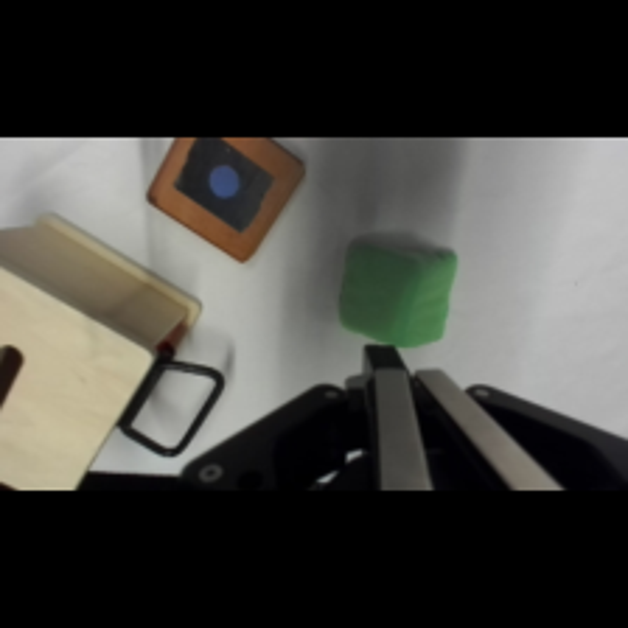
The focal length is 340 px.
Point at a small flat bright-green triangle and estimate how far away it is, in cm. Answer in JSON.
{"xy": [399, 290], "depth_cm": 27.7}
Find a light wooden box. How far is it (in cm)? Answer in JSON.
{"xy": [71, 365], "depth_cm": 22.3}
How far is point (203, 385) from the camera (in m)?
0.348
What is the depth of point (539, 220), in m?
0.304
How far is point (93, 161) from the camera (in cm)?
28.1
